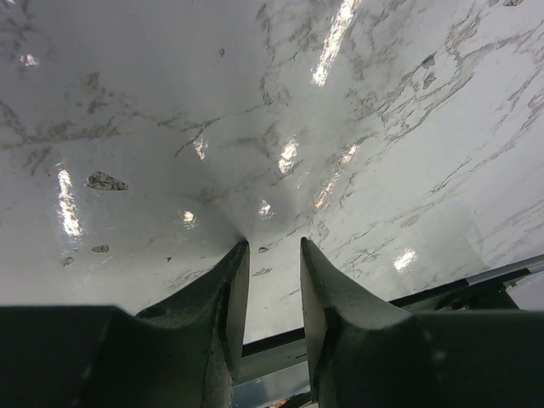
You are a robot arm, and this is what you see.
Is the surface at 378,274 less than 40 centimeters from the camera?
yes
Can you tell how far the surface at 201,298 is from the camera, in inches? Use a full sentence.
The surface at 201,298 appears at a camera distance of 3.2 inches.
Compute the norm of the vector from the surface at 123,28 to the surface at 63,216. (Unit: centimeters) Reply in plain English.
Straight-line distance, the surface at 123,28 to the surface at 63,216: 6.0 centimeters.
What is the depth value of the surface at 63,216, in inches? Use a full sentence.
The z-distance from the camera to the surface at 63,216 is 3.8 inches.
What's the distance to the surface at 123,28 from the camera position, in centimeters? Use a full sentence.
The distance between the lens and the surface at 123,28 is 6.4 centimeters.
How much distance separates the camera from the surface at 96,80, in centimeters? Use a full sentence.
Relative to the camera, the surface at 96,80 sits at a depth of 7.0 centimeters.
